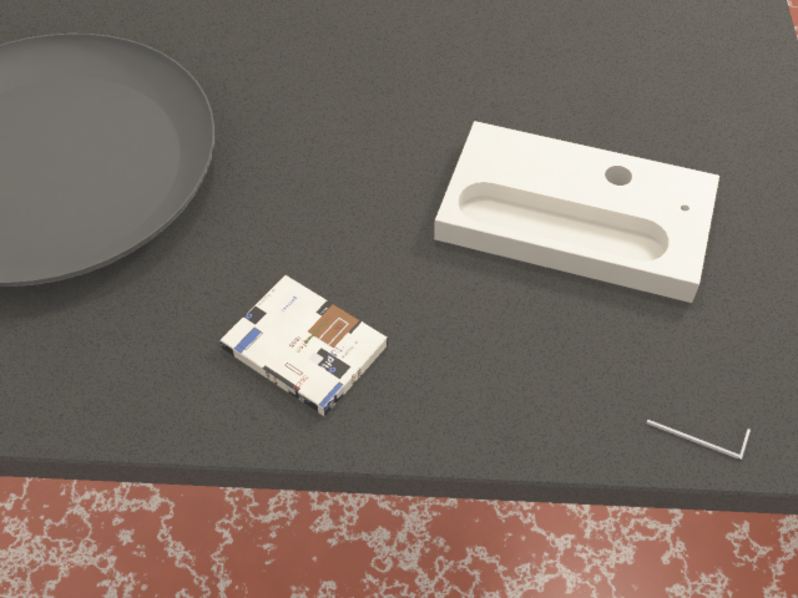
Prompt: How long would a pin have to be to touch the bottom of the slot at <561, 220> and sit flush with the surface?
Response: 1.6 centimeters

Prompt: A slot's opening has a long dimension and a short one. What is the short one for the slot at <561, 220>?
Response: 4.2 centimeters

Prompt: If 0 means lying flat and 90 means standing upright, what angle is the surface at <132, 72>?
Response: 24 degrees

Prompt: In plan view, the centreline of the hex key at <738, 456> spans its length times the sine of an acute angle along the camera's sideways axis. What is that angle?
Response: 64 degrees

